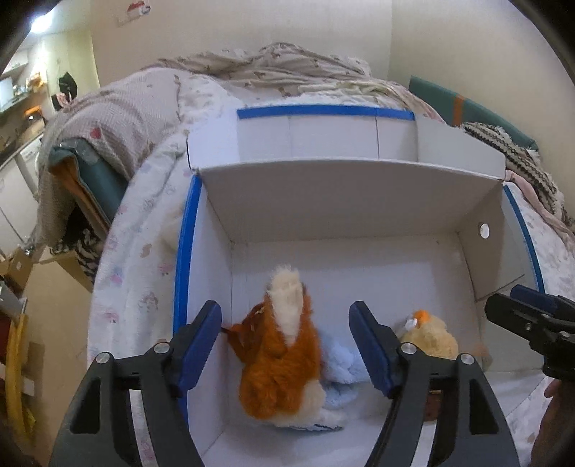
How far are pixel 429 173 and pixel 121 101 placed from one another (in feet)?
1.799

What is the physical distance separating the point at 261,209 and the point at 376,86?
947mm

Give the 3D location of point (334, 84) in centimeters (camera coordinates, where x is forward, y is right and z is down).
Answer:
(81.2, 22.6, -74.0)

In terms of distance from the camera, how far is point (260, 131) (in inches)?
13.73

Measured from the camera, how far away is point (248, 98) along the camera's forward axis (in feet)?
2.993

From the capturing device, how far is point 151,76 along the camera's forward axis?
0.540m

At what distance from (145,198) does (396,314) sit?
44.1 centimetres

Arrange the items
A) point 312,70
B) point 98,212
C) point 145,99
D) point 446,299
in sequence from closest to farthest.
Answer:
point 446,299
point 98,212
point 145,99
point 312,70

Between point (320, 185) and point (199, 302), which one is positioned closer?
point (199, 302)

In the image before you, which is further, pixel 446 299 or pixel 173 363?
pixel 446 299

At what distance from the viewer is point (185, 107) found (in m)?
0.604

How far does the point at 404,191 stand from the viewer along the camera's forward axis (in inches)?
7.46

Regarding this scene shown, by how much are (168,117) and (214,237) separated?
49.5cm

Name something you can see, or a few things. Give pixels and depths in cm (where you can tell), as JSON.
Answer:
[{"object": "white cardboard box", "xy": [341, 201], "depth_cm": 20.4}, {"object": "orange fox plush", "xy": [280, 366], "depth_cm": 11.8}, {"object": "floor", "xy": [47, 323]}, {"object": "light blue plush", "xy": [340, 363], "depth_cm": 15.8}]

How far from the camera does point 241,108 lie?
337mm

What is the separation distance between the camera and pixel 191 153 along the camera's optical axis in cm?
15.8

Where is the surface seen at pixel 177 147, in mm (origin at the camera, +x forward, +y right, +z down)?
(429, -247, -224)

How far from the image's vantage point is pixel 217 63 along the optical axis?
91.2 centimetres
